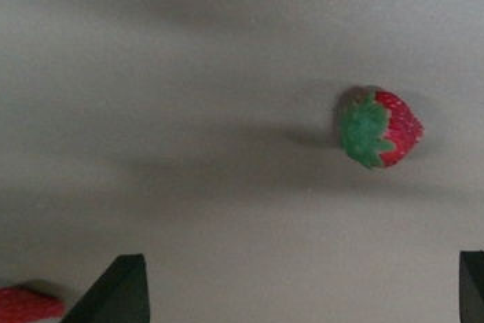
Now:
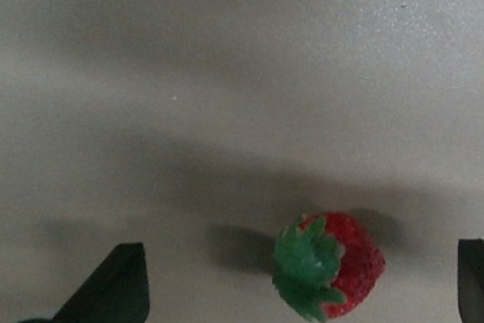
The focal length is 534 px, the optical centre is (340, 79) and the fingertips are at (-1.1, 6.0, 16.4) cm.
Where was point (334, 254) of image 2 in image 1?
[383, 116]
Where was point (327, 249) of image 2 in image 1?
[378, 114]
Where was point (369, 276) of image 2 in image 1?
[410, 136]
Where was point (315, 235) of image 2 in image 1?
[368, 106]
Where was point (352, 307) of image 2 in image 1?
[402, 155]
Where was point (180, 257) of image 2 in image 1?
[251, 141]
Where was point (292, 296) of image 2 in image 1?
[352, 149]
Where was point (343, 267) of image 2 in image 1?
[390, 124]
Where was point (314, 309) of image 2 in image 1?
[371, 157]
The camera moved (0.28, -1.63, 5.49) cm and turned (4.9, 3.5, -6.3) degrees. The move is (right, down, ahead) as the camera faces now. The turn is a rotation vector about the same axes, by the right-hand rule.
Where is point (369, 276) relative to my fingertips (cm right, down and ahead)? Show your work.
In image 1: (410, 136)
Lens distortion: small
Corrected for the turn = (410, 136) rotated by (-4.9, -3.5, 6.3) degrees = (369, 188)
Shift in y = 188 - 276 = -88 px
Pixels from centre = 188 - 79 = 109 px
Depth = (focal length * move down - pixels from centre * move ahead) / shift = (534 * (-1.63) - 109 * 5.49) / (-88) = (-870.42 - 598.41) / (-88) = -1468.83 / (-88) = 16.7 cm
Right of the camera = (x - centre x) * depth / focal length = (369 - 340) * 16.7 / 534 = 0.9 cm
Down from the camera = (y - centre y) * depth / focal length = (276 - 79) * 16.7 / 534 = 6.2 cm
From the fingertips = (right, down, depth) - fingertips = (0.9, 6.2, 16.7) - (-1.1, 6.0, 16.4) = (2.0, 0.2, 0.3) cm
Between the fingers? yes
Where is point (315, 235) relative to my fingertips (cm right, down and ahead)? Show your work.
In image 1: (368, 106)
Lens distortion: small
Corrected for the turn = (368, 106) rotated by (-4.9, -3.5, 6.3) degrees = (330, 153)
Shift in y = 153 - 235 = -82 px
Pixels from centre = 153 - 79 = 74 px
Depth = (focal length * move down - pixels from centre * move ahead) / shift = (534 * (-1.63) - 74 * 5.49) / (-82) = (-870.42 - 406.26) / (-82) = -1276.68 / (-82) = 15.6 cm
Right of the camera = (x - centre x) * depth / focal length = (315 - 340) * 15.6 / 534 = -0.7 cm
Down from the camera = (y - centre y) * depth / focal length = (235 - 79) * 15.6 / 534 = 4.6 cm
From the fingertips = (right, down, depth) - fingertips = (-0.7, 4.6, 15.6) - (-1.1, 6.0, 16.4) = (0.4, -1.4, -0.8) cm
Between the fingers? maybe
